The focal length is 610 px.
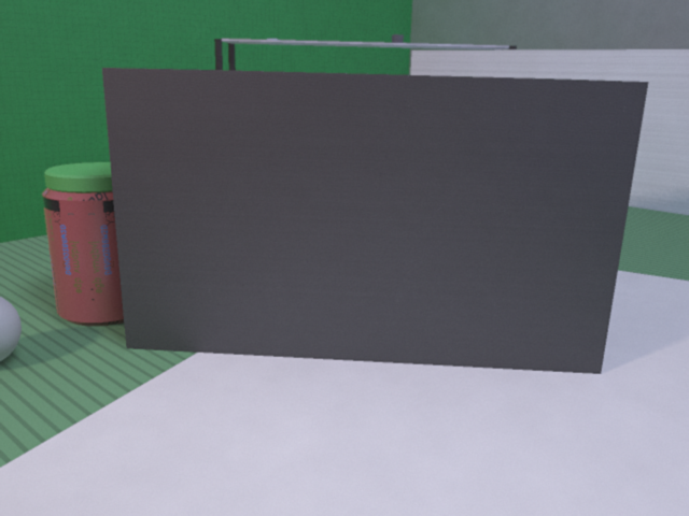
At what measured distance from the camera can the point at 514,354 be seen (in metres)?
0.478

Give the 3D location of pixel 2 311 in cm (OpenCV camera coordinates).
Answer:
(-25.3, 3.9, 45.2)

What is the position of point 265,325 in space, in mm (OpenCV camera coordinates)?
(-63, 53, 485)

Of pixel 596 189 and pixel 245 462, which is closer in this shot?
pixel 245 462

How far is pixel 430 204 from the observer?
44.8 centimetres

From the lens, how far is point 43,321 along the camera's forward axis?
548 mm

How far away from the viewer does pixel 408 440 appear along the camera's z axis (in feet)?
1.263

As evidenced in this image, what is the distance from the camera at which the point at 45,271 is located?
68.2 cm

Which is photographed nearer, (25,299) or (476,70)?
(25,299)

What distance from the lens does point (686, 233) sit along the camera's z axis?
36.38 inches

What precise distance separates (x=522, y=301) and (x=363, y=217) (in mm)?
137

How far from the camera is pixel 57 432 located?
384 mm

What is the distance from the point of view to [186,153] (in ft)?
1.475

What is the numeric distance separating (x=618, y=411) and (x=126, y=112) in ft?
1.342

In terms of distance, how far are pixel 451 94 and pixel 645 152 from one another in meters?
0.801

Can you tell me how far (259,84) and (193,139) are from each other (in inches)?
2.52
